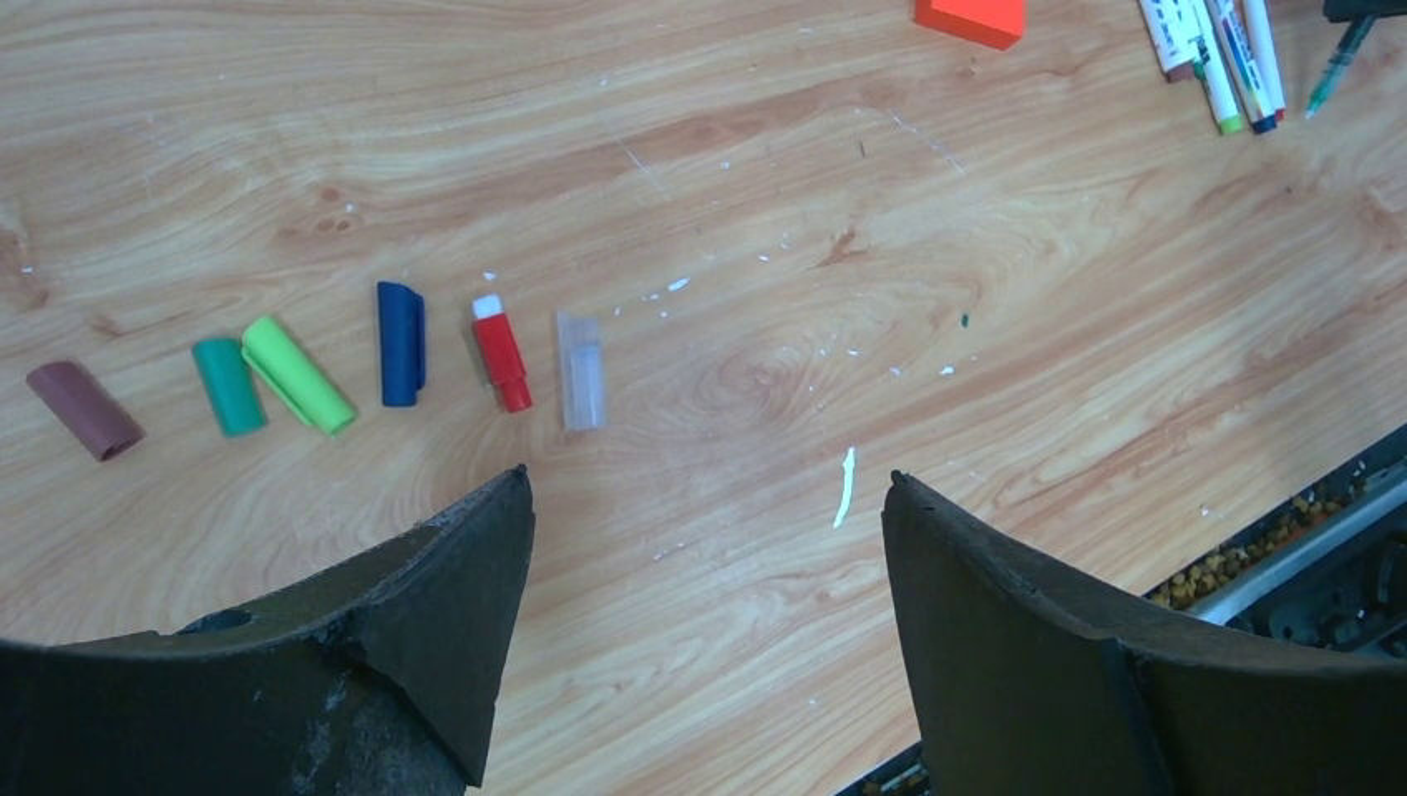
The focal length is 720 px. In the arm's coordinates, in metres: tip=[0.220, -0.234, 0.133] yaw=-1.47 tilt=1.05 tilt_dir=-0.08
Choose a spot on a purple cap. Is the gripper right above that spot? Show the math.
Purple cap: pixel (85, 407)
Going straight down, the gripper lands at: (611, 494)
Gap right in the picture: about -0.160 m
Gap up in the picture: about 0.023 m
Picture right, in the arm's axes = (cos(yaw), sin(yaw)) = (cos(-1.47), sin(-1.47)) = (0.101, -0.995)
Picture up, in the arm's axes = (-sin(yaw), cos(yaw)) = (0.995, 0.101)
Move = gap right * picture right + gap up * picture up = -0.160 * (0.101, -0.995) + 0.023 * (0.995, 0.101) = (0.007, 0.162) m
Goal = tip + move = (0.220, -0.234) + (0.007, 0.162) = (0.227, -0.072) m
Length of the move = sqrt(0.007^2 + 0.162^2) = 0.162 m
Lined up (within 0.02 m)? 0.162 >= 0.02, so no
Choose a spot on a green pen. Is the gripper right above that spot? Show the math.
Green pen: pixel (276, 357)
Going straight down, the gripper lands at: (611, 494)
Gap right in the picture: about -0.110 m
Gap up in the picture: about 0.041 m
Picture right, in the arm's axes = (cos(yaw), sin(yaw)) = (cos(-1.47), sin(-1.47)) = (0.101, -0.995)
Picture up, in the arm's axes = (-sin(yaw), cos(yaw)) = (0.995, 0.101)
Move = gap right * picture right + gap up * picture up = -0.110 * (0.101, -0.995) + 0.041 * (0.995, 0.101) = (0.030, 0.114) m
Goal = tip + move = (0.220, -0.234) + (0.030, 0.114) = (0.250, -0.120) m
Length of the move = sqrt(0.030^2 + 0.114^2) = 0.118 m
Lined up (within 0.02 m)? 0.118 >= 0.02, so no
